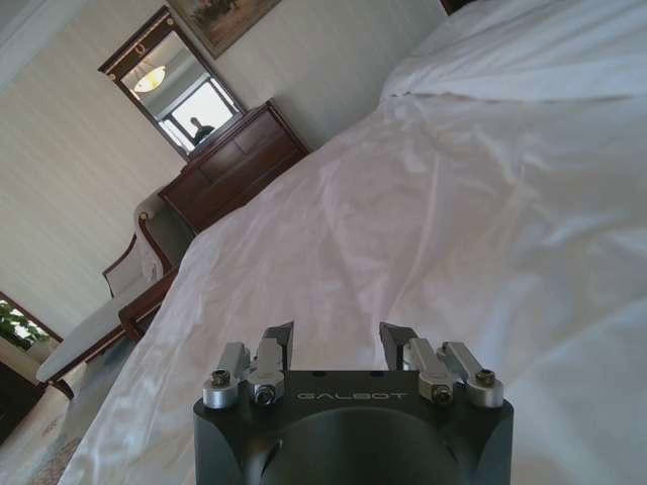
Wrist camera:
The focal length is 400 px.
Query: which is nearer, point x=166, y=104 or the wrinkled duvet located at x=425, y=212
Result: wrinkled duvet located at x=425, y=212
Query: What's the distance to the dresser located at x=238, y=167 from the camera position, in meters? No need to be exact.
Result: 3.1
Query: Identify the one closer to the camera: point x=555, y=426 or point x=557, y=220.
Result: point x=555, y=426
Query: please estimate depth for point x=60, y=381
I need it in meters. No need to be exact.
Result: 3.5
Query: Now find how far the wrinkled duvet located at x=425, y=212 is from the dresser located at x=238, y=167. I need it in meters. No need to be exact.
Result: 2.6
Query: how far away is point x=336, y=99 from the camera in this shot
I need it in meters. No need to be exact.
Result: 3.4
